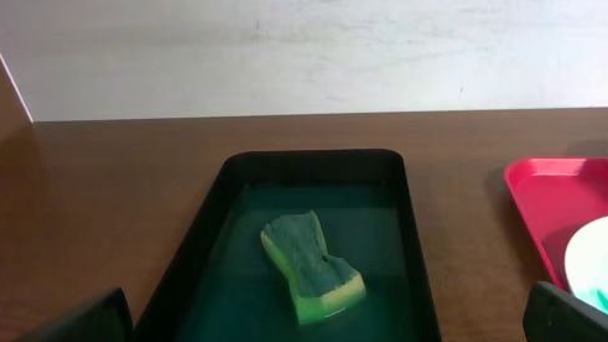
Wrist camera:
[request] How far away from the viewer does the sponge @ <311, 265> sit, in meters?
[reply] The camera sees the sponge @ <311, 265> at a depth of 0.31 m.
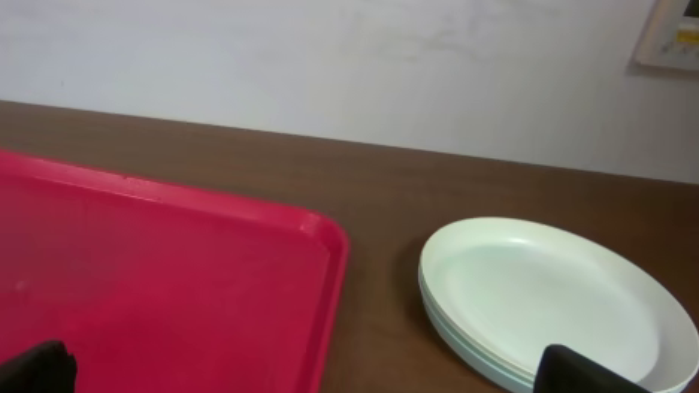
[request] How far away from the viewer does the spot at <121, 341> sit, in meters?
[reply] The camera sees the spot at <121, 341> at a depth of 0.30 m.
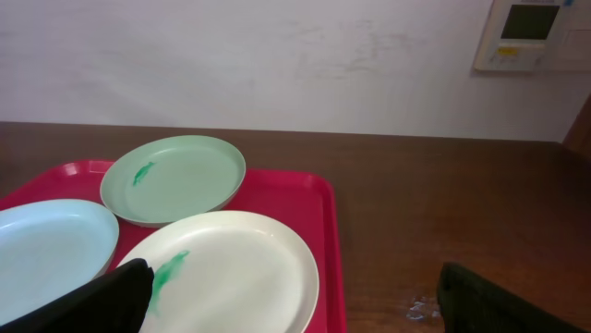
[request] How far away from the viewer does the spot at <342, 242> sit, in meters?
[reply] The camera sees the spot at <342, 242> at a depth of 0.36 m.
